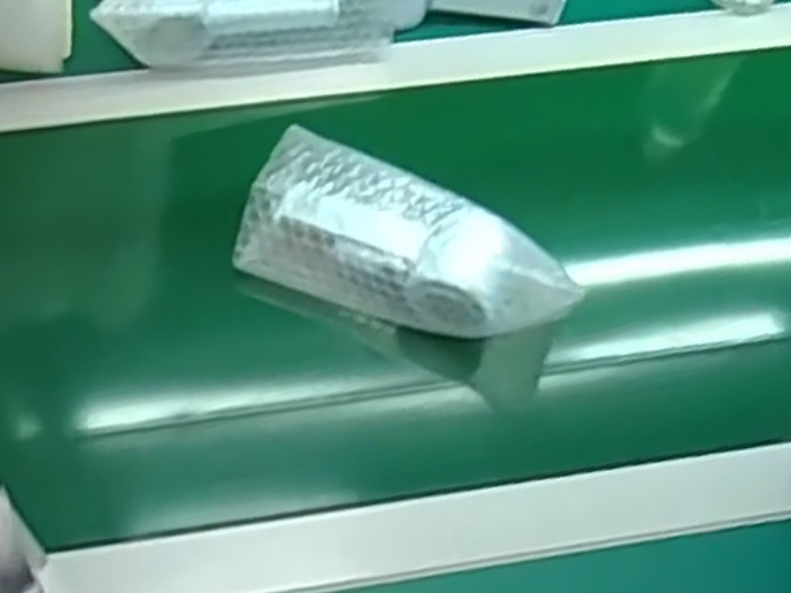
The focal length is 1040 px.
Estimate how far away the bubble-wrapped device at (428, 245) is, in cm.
64.9
